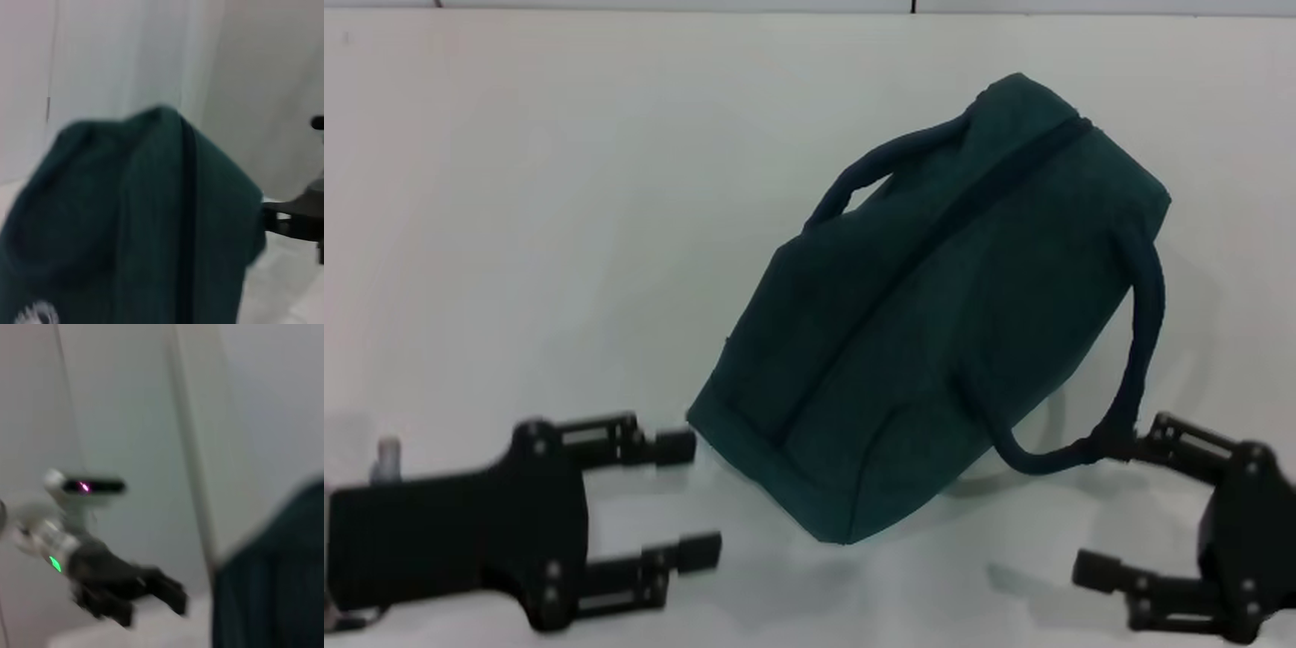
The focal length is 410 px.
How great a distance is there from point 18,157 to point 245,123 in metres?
1.106

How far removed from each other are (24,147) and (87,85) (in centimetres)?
20.2

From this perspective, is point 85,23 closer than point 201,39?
Yes

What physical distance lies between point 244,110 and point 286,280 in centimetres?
115.6

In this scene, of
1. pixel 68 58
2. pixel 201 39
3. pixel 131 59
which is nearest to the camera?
pixel 68 58

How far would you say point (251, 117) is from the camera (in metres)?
1.632

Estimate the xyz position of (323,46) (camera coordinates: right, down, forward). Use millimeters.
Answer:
(600, -432, 1533)

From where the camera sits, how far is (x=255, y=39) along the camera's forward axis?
1.586 meters

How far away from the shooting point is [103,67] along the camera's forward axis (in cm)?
88.4

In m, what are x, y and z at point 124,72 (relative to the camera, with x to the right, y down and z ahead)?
(-0.088, -0.212, 0.980)

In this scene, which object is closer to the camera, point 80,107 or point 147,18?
point 80,107

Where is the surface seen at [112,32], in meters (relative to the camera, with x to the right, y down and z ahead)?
(-0.104, -0.277, 0.884)

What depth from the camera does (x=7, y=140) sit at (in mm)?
674

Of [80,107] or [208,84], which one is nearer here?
[80,107]

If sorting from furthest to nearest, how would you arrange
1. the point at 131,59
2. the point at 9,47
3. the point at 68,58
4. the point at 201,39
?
the point at 201,39, the point at 131,59, the point at 68,58, the point at 9,47

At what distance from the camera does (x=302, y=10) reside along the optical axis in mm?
1530

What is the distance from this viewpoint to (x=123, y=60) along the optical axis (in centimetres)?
95.7

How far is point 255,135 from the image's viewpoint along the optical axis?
5.374ft

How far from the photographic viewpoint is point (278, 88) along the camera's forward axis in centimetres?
159.3

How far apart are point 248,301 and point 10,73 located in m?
0.476

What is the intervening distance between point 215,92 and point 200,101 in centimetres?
8.9

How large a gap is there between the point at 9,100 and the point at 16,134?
0.062 meters

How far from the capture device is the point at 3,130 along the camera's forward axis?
661mm
